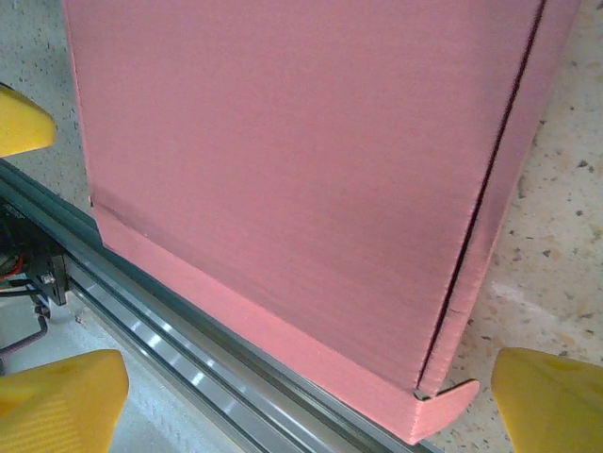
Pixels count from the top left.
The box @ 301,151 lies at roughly 0.11 m from the camera.
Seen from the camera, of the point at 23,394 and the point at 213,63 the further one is the point at 213,63.
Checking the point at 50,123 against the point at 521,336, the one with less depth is the point at 521,336.
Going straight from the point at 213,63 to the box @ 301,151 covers 0.05 m.
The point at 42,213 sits 0.36 m from the camera.
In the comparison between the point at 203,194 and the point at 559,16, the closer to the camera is the point at 559,16.
